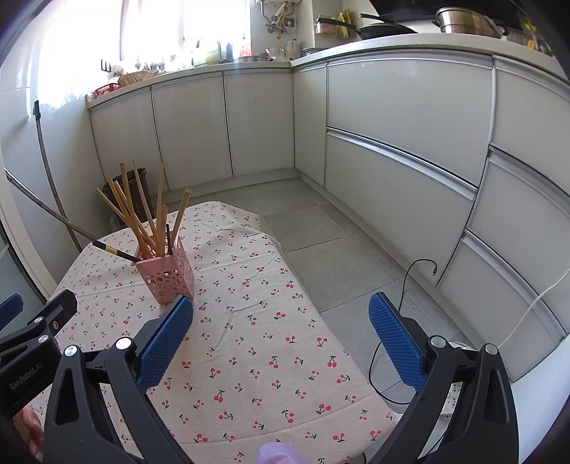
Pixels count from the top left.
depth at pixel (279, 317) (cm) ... 31
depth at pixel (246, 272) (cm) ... 40
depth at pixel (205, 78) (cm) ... 90
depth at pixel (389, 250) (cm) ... 77
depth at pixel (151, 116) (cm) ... 91
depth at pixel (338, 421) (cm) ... 18
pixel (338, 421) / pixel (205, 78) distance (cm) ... 136
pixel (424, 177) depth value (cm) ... 50
